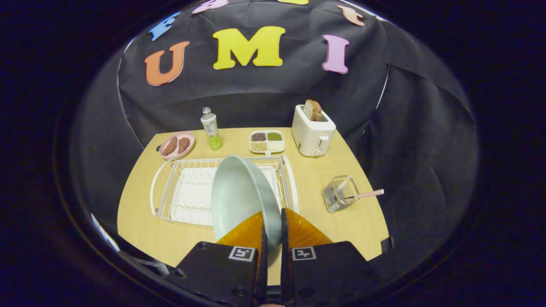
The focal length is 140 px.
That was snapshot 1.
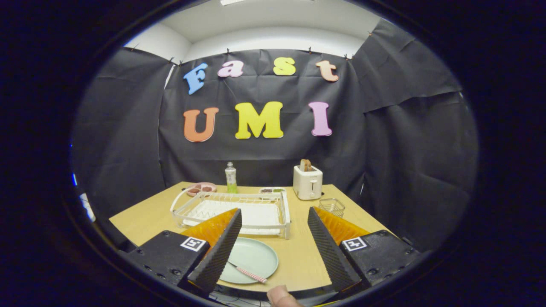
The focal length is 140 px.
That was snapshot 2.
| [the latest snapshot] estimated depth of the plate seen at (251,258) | 259mm |
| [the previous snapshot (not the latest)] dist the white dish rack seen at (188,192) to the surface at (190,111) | 555mm |
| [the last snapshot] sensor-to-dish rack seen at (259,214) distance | 530mm |
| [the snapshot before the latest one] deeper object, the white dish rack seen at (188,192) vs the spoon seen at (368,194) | the white dish rack |
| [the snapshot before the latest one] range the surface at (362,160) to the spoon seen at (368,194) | 793mm |
